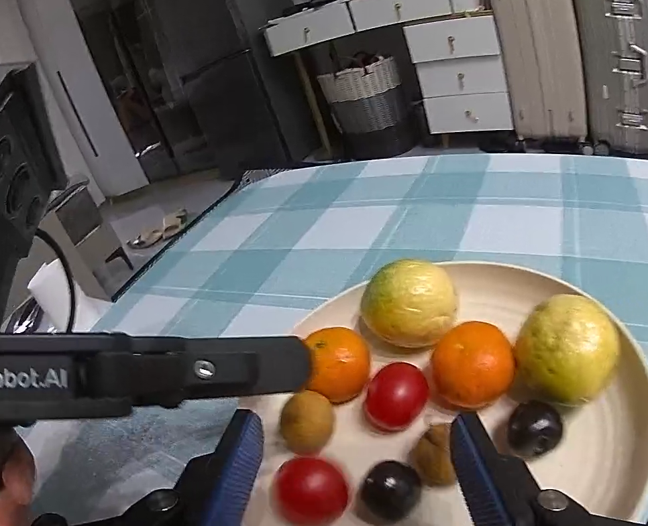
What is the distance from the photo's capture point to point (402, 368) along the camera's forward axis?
18.9 cm

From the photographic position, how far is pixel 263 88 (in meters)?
1.880

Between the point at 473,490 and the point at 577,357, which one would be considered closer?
the point at 473,490

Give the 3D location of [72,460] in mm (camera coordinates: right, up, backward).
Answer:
(-197, -141, -246)

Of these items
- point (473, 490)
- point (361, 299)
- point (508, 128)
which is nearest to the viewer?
point (473, 490)

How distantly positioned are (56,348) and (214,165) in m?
2.631

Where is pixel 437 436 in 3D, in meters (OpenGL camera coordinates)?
(0.047, -0.071, -0.155)

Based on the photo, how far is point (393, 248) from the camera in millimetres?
331

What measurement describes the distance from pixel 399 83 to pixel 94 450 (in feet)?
6.092

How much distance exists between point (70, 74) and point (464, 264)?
3.421 m

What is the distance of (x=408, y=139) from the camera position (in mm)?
1896

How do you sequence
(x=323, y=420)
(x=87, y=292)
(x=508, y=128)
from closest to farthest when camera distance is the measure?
1. (x=323, y=420)
2. (x=87, y=292)
3. (x=508, y=128)

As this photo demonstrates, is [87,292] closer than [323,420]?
No

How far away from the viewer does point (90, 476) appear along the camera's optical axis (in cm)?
22.8

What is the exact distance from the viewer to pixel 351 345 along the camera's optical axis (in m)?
0.209

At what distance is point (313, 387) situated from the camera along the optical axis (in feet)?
0.676

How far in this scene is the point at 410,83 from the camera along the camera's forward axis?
1.790m

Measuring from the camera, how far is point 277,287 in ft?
1.117

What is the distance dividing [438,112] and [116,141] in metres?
2.355

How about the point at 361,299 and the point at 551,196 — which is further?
the point at 551,196

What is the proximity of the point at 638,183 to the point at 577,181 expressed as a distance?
65 mm

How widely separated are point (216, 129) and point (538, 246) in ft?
7.311

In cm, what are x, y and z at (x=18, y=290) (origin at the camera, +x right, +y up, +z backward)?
(-89.8, -4.2, -96.3)
